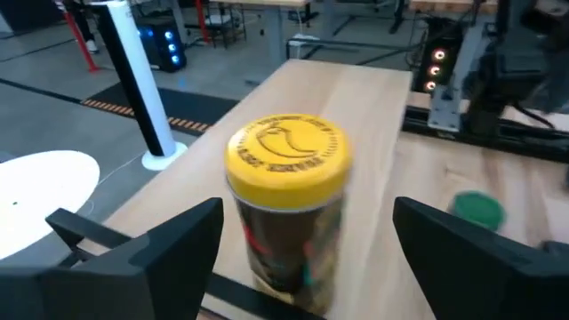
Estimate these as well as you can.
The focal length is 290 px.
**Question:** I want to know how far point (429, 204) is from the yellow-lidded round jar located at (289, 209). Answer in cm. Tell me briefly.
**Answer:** Straight line: 38.5cm.

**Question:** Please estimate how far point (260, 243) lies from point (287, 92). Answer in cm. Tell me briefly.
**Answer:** About 30.5cm, straight-line.

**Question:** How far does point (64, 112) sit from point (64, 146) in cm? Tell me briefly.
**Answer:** Somewhere around 65.7cm.

